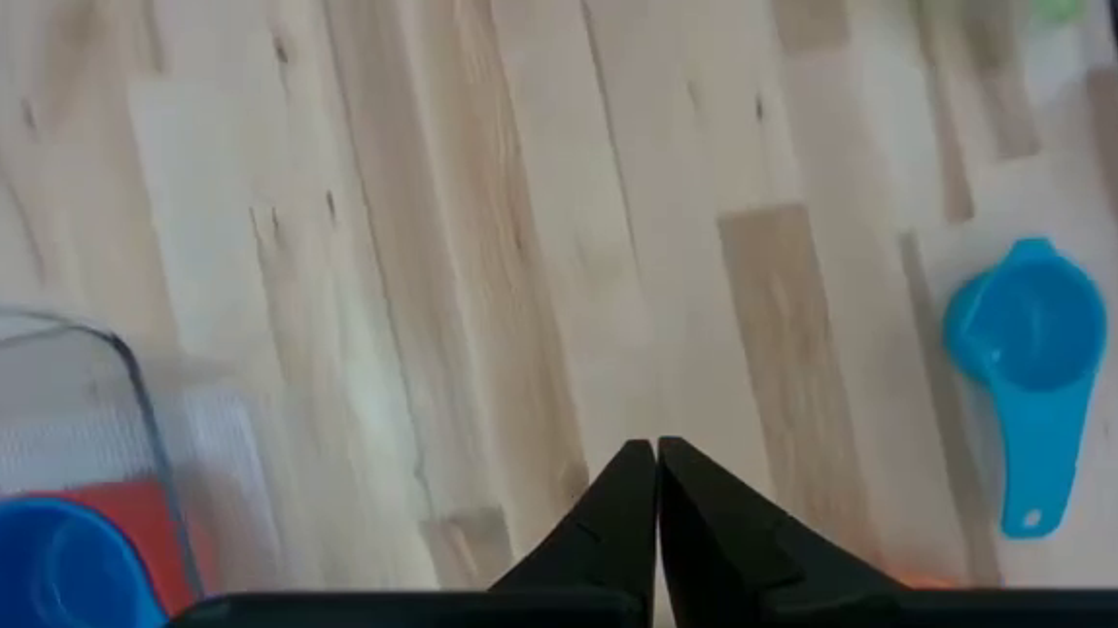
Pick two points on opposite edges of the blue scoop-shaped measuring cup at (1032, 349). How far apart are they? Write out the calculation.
True size ≈ 11.0 cm
Edges: (1005, 259), (1072, 481)
Size in pixels = √((1072 - 1005)² + (481 - 259)²) = 232 px
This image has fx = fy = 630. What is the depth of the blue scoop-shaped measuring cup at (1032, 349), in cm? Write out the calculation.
Distance = focal length × true size / size in pixels = 630 × 11.0 / 232 = 29.9 cm
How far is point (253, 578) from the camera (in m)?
0.29
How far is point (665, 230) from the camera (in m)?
0.31
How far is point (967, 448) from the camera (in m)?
0.32
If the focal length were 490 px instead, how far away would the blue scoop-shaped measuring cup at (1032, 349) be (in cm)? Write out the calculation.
Distance = focal length × true size / size in pixels = 490 × 11.0 / 232 = 23.2 cm
